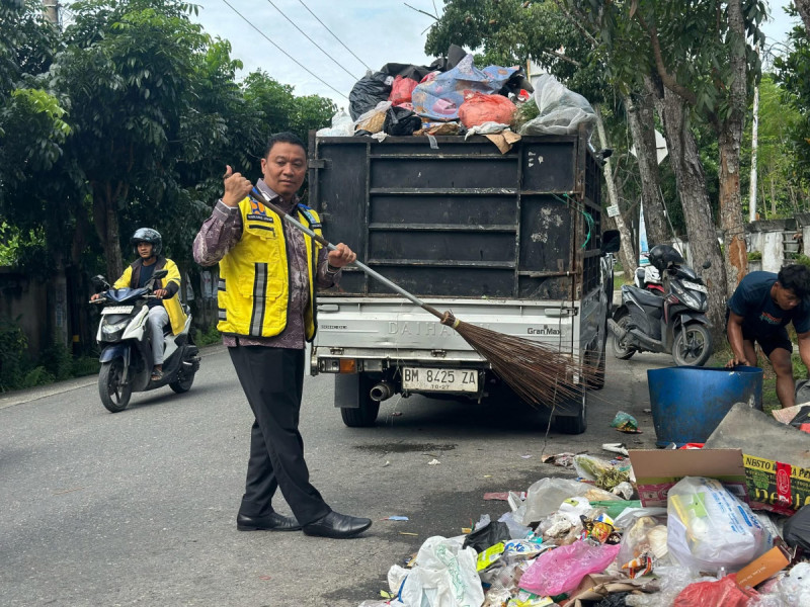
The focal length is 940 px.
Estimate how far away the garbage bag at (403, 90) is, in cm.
839.1
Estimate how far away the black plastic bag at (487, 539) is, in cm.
428.9
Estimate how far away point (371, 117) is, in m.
7.543
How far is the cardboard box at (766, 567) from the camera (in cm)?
351.8
